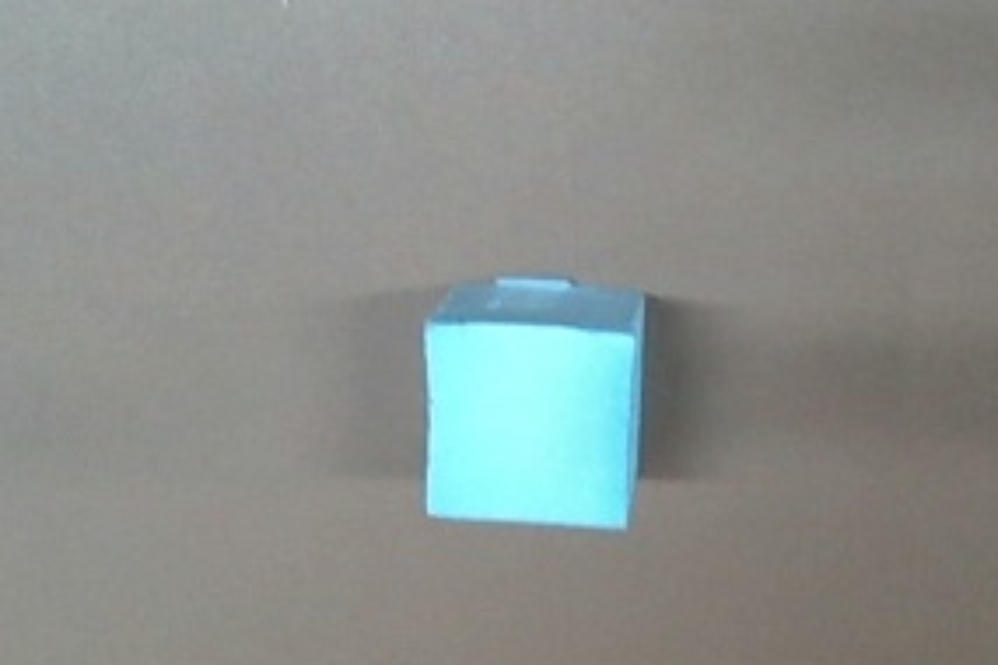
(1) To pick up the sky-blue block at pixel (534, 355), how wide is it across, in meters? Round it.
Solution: 0.06 m
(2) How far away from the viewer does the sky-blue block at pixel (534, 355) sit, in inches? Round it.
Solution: 15 in
